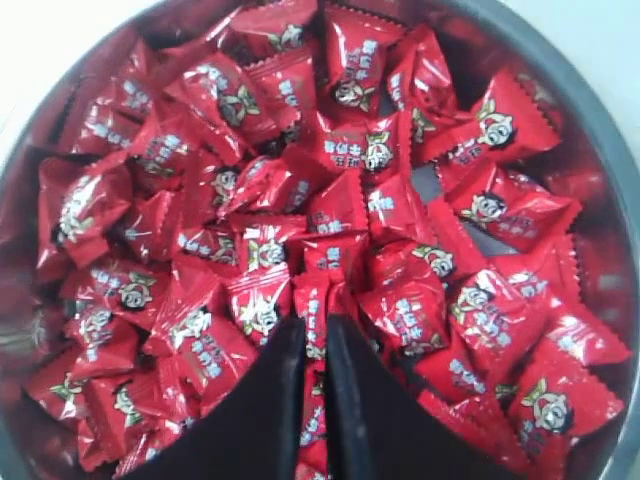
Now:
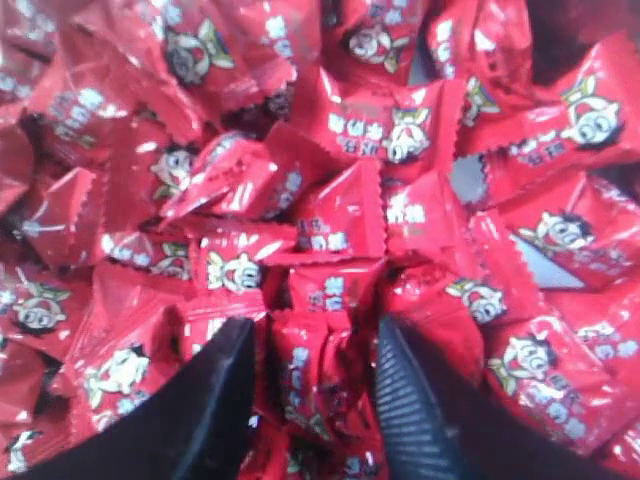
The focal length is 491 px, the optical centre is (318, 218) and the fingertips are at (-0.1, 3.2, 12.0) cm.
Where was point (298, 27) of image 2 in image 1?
[300, 86]
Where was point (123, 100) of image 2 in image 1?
[192, 140]
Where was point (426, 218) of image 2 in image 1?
[394, 206]
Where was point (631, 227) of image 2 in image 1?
[533, 199]
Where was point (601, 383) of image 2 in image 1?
[522, 307]
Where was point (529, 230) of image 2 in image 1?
[467, 210]
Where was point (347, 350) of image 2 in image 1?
[344, 297]
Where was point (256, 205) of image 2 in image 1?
[279, 202]
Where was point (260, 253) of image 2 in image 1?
[282, 237]
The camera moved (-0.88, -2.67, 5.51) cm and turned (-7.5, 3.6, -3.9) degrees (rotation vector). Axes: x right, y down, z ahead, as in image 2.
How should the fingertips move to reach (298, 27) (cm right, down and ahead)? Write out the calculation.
Same point in image 1: (300, 86)
Lens distortion: small
Corrected for the turn = (300, 86) rotated by (7.5, -3.6, 3.9) degrees = (279, 11)
Disparity in x = 279 - 298 = -19 px
Pixels from centre = 279 - 318 = -39 px
Depth = (focal length * move right - pixels from centre * move ahead) / disparity = (491 * (-0.88) - (-39) * 5.51) / (-19) = (-432.08 - (-214.89)) / (-19) = -217.19 / (-19) = 11.4 cm
Right of the camera = (x - centre x) * depth / focal length = (298 - 318) * 11.4 / 491 = -0.5 cm
Down from the camera = (y - centre y) * depth / focal length = (27 - 218) * 11.4 / 491 = -4.4 cm
From the fingertips = (right, down, depth) - fingertips = (-0.5, -4.4, 11.4) - (-0.1, 3.2, 12.0) = (-0.4, -7.6, -0.6) cm
Would the fingertips close on that exact spot? no
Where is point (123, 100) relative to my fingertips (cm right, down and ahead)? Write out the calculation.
Same point in image 1: (192, 140)
Lens distortion: small
Corrected for the turn = (192, 140) rotated by (7.5, -3.6, 3.9) degrees = (162, 60)
Disparity in y = 60 - 100 = -40 px
Pixels from centre = 60 - 218 = -158 px
Depth = (focal length * move down - pixels from centre * move ahead) / disparity = (491 * (-2.67) - (-158) * 5.51) / (-40) = (-1310.97 - (-870.58)) / (-40) = -440.39 / (-40) = 11.0 cm
Right of the camera = (x - centre x) * depth / focal length = (123 - 318) * 11.0 / 491 = -4.4 cm
Down from the camera = (y - centre y) * depth / focal length = (100 - 218) * 11.0 / 491 = -2.6 cm
From the fingertips = (right, down, depth) - fingertips = (-4.4, -2.6, 11.0) - (-0.1, 3.2, 12.0) = (-4.3, -5.8, -1.0) cm
Would the fingertips close on that exact spot? no
